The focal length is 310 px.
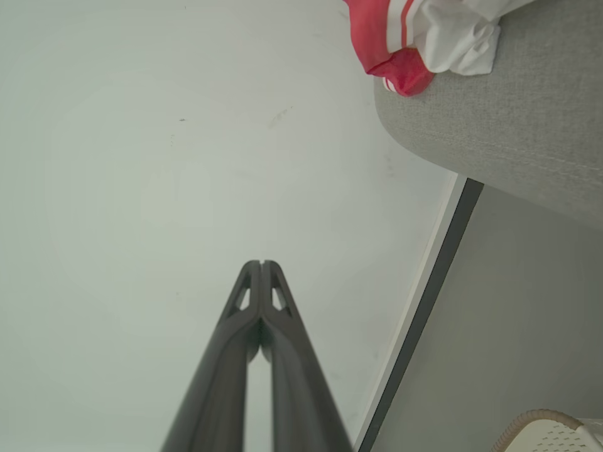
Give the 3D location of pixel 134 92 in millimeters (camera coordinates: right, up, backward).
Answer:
(-278, 222, -490)

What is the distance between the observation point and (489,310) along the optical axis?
0.629 meters

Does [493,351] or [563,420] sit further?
[493,351]

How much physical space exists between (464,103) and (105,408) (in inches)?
40.55

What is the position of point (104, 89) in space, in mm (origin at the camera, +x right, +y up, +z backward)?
(-324, 226, -479)

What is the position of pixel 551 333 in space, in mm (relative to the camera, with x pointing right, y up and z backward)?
(395, -170, -508)

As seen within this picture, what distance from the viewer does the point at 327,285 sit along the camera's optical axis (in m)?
0.708

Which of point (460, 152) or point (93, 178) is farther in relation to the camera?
point (93, 178)

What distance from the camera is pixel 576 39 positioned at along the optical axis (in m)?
0.161

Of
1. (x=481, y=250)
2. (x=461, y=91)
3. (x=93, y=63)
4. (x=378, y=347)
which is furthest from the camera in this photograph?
(x=378, y=347)

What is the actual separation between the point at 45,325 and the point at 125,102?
546 millimetres

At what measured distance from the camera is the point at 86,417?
0.746 metres

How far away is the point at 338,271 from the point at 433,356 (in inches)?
13.10

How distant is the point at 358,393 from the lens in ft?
2.869

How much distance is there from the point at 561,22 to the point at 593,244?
43.7 cm

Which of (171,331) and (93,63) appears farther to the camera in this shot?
(171,331)

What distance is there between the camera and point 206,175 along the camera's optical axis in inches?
22.18

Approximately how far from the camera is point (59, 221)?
21.33 inches

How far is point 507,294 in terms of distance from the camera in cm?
59.6

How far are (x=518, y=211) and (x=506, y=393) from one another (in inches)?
13.08

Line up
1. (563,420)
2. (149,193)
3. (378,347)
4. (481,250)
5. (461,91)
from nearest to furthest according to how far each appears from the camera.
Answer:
1. (461,91)
2. (563,420)
3. (149,193)
4. (481,250)
5. (378,347)

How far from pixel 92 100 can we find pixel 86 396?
2.460ft

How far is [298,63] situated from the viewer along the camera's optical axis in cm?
52.3
